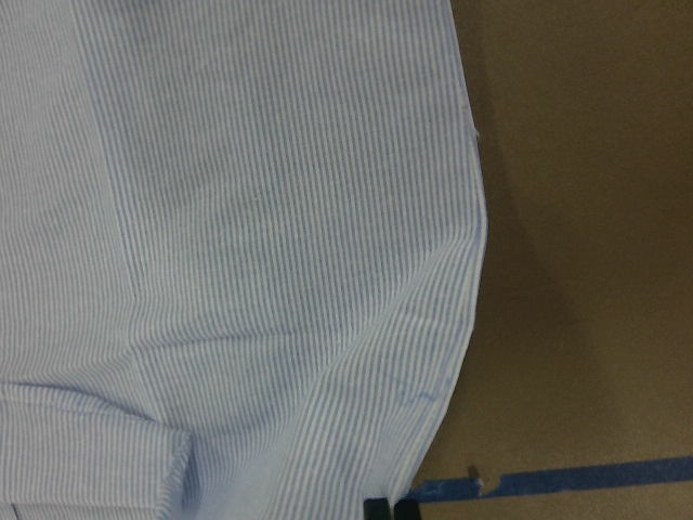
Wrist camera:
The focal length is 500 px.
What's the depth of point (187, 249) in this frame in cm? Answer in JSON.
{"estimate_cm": 21}

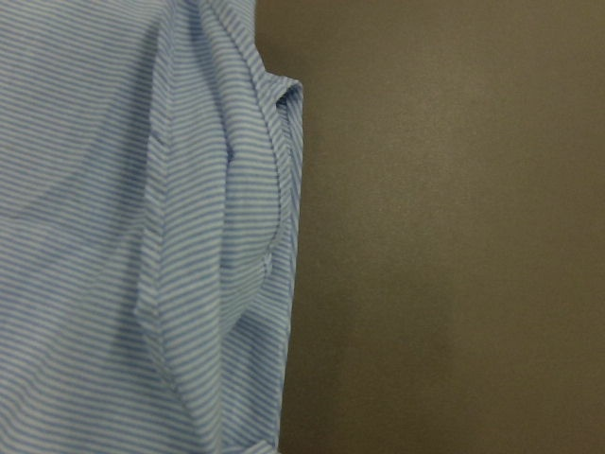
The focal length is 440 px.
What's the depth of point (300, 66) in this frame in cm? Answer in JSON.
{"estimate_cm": 22}

